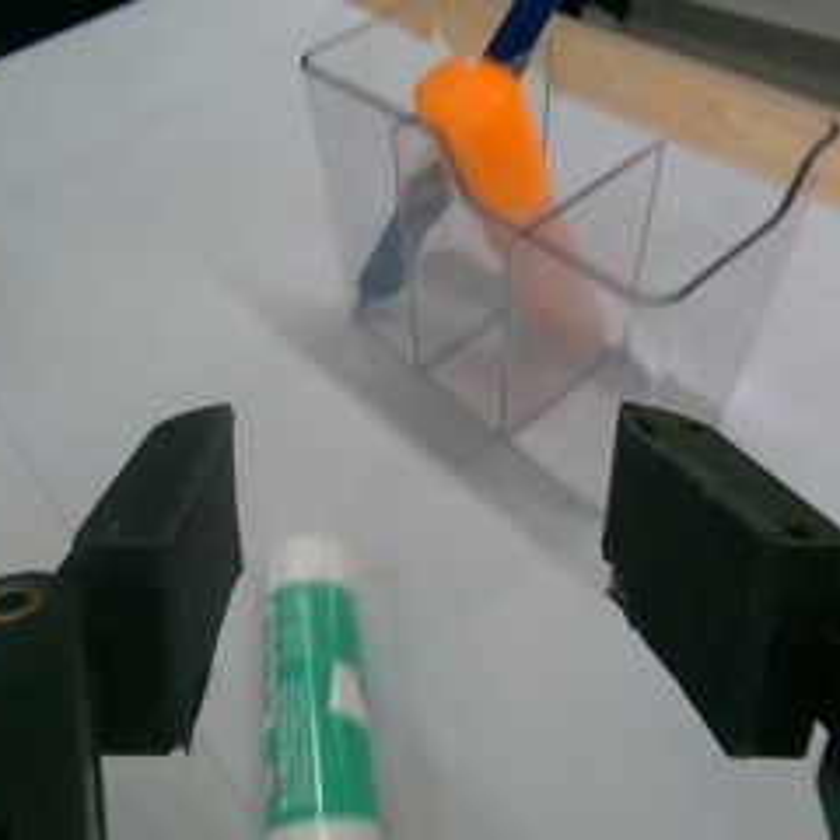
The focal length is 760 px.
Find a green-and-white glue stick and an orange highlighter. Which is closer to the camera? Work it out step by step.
Green-and-white glue stick: at (323, 803), depth ~ 16.1 cm
Orange highlighter: at (467, 96), depth ~ 18.1 cm
Depths: 16.1 < 18.1
Answer: green-and-white glue stick
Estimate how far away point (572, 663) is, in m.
0.198
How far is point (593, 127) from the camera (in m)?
0.220
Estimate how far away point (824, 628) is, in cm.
7.0
